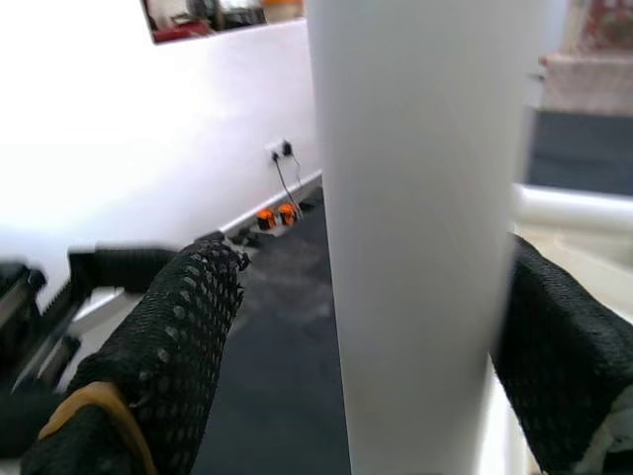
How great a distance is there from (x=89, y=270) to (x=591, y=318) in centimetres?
20.3

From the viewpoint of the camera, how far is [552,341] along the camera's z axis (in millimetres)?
63

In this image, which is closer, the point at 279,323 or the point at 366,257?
the point at 366,257

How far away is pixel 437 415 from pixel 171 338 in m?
0.052

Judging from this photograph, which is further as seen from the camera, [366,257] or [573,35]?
[573,35]

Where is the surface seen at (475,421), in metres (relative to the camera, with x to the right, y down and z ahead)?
(0.032, 0.038, 0.082)

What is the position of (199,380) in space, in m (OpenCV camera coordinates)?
(-0.020, 0.025, 0.068)

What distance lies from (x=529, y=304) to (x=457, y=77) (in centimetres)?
4.0

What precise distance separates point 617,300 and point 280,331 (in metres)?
0.229

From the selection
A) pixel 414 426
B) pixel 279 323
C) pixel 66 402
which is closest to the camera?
pixel 66 402

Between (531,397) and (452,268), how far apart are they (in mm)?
28

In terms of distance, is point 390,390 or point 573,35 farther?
point 573,35

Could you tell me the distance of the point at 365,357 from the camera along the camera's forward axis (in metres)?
0.076

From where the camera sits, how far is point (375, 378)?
0.077 m

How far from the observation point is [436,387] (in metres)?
0.074

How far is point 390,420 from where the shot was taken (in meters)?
0.081

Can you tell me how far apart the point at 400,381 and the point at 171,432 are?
4.0 cm

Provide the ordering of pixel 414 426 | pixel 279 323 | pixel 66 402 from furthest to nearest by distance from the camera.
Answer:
pixel 279 323 → pixel 414 426 → pixel 66 402

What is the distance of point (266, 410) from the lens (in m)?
0.245

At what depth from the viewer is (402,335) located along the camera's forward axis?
7.0cm

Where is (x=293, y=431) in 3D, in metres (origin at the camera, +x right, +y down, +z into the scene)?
(-0.014, 0.114, 0.232)

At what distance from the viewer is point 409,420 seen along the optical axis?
0.259 feet

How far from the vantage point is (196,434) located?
0.221ft
